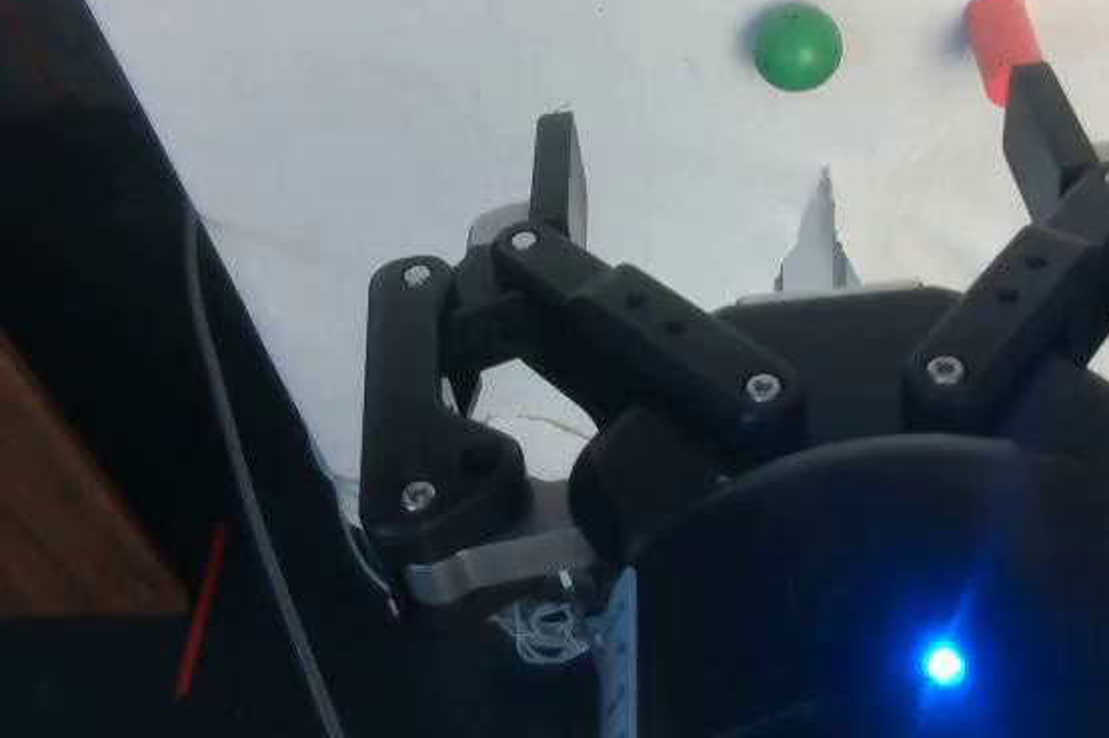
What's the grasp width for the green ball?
42 mm wide.
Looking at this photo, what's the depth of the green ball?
It's about 588 mm away.
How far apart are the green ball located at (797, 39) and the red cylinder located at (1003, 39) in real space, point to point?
That's roughly 97 mm.
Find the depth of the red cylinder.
Maybe 582 mm.
